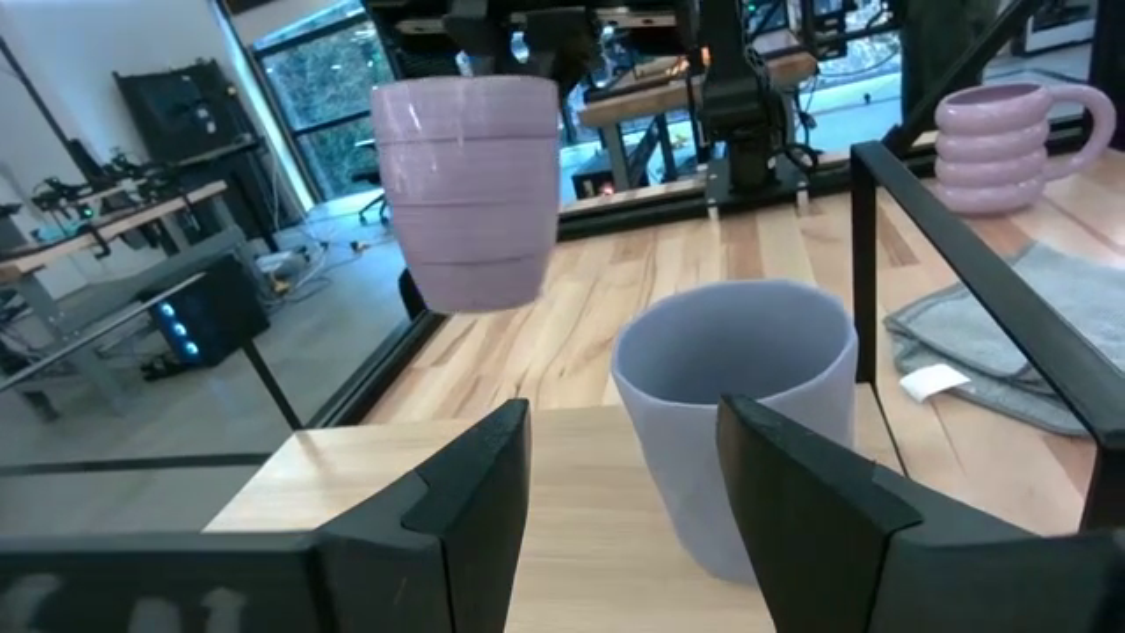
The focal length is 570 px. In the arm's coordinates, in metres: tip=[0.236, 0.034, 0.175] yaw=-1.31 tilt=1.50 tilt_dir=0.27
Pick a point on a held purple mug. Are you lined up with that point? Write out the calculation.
Held purple mug: pixel (468, 185)
Spot straight below the gripper: below the picture
Error right in the picture ≈ -0.046 m
Error up in the picture ≈ 0.149 m
Picture right, in the arm's axes = (cos(yaw), sin(yaw)) = (cos(-1.31), sin(-1.31)) = (0.258, -0.966)
Picture up, in the arm's axes = (-sin(yaw), cos(yaw)) = (0.966, 0.258)
Move = error right · picture right + error up · picture up = -0.046 · (0.258, -0.966) + 0.149 · (0.966, 0.258) = (0.132, 0.083) m
Target = tip + move = (0.236, 0.034) + (0.132, 0.083) = (0.368, 0.117) m
Length of the move = √(0.132² + 0.083²) = 0.156 m
Lined up (within 0.02 m)? 0.156 ≥ 0.02, so no
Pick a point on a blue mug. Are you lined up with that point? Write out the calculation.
Blue mug: pixel (682, 461)
Spot straight below the gripper: below the picture
Error right in the picture ≈ 0.015 m
Error up in the picture ≈ 0.071 m
Picture right, in the arm's axes = (cos(yaw), sin(yaw)) = (cos(-1.31), sin(-1.31)) = (0.258, -0.966)
Picture up, in the arm's axes = (-sin(yaw), cos(yaw)) = (0.966, 0.258)
Move = error right · picture right + error up · picture up = 0.015 · (0.258, -0.966) + 0.071 · (0.966, 0.258) = (0.072, 0.004) m
Target = tip + move = (0.236, 0.034) + (0.072, 0.004) = (0.308, 0.038) m
Length of the move = √(0.072² + 0.004²) = 0.072 m
Lined up (within 0.02 m)? 0.072 ≥ 0.02, so no
